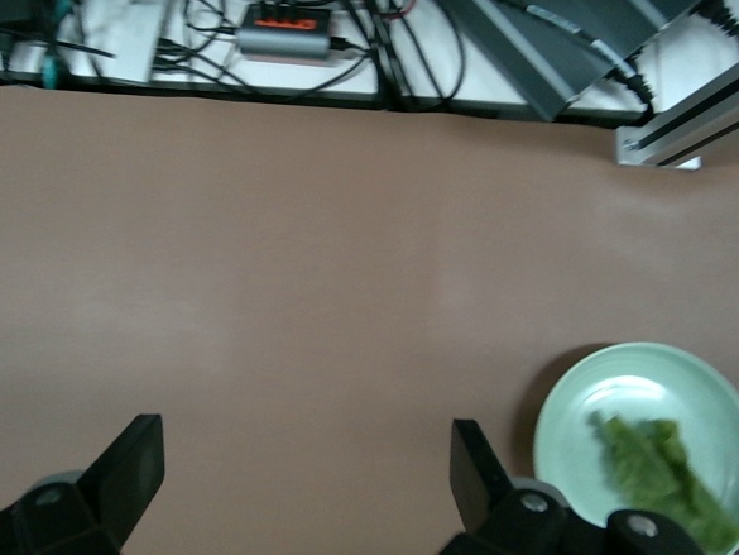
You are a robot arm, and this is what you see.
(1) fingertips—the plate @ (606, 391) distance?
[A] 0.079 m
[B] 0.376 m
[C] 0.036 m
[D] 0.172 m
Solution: B
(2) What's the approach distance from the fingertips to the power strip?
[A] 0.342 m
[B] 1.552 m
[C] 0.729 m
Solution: A
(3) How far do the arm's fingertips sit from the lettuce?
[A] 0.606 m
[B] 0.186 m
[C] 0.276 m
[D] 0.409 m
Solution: D
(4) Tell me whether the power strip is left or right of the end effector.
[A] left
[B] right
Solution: A
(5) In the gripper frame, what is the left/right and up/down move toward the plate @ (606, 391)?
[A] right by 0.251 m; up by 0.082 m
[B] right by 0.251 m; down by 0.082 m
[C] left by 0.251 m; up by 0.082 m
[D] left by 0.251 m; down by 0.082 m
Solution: B
